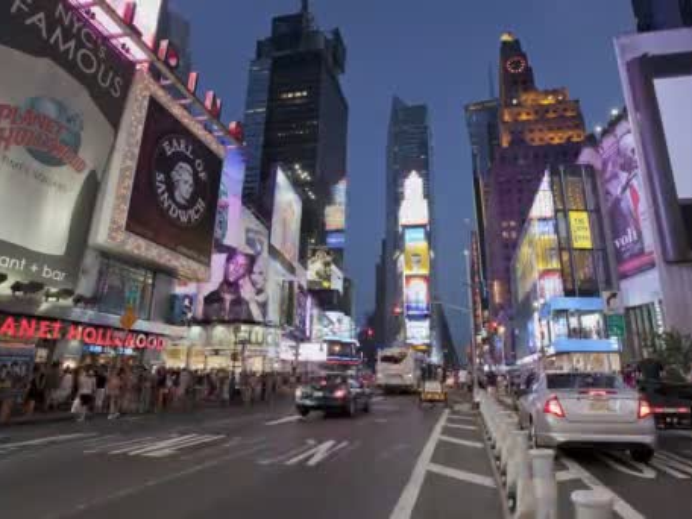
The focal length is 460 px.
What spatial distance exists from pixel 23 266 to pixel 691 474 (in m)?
24.0

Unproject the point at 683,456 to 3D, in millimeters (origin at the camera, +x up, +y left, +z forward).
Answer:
(-3919, -6738, 8745)

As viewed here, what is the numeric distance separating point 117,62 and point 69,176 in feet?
25.2

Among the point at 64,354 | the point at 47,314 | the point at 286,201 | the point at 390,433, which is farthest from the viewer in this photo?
the point at 286,201

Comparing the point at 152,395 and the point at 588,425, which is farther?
the point at 152,395

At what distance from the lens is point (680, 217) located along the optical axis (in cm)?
3015

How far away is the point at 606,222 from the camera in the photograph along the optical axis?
49953 mm

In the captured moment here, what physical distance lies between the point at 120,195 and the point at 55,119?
4.58m

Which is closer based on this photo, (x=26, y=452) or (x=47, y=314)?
(x=26, y=452)

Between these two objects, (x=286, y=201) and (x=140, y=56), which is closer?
(x=140, y=56)

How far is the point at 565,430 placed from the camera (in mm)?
7647

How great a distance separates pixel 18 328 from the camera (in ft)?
67.4

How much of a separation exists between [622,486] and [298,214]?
2432 inches

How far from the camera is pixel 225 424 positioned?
16.0m

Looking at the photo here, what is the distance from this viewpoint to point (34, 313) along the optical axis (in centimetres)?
2138

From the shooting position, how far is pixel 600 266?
163ft

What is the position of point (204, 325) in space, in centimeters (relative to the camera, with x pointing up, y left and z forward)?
(-675, 1436, 4800)

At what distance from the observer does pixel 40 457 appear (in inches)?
368

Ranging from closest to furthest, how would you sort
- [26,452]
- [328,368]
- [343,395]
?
[26,452], [343,395], [328,368]

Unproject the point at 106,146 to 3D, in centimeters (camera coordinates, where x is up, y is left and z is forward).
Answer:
(600, 1260, 2526)

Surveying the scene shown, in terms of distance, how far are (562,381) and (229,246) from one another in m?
43.1

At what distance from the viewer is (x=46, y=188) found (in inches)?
864

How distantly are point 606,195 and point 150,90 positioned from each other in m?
41.0
